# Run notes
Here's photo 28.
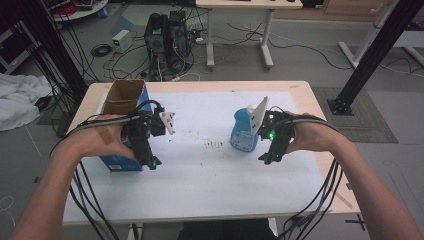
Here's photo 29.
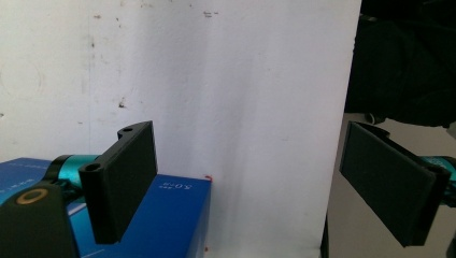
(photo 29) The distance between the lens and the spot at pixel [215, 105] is 10.4 inches.
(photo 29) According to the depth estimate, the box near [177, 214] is 8.0 inches from the camera.
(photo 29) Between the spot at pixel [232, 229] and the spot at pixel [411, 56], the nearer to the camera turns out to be the spot at pixel [232, 229].
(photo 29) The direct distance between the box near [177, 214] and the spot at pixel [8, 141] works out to 9.9 inches.
